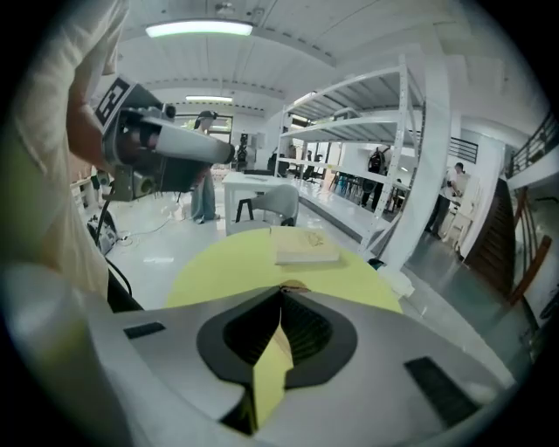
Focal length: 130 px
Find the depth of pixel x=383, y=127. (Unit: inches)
~29.4 in.
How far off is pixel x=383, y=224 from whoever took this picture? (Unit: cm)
~111.6 cm.
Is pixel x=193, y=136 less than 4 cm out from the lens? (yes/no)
No.
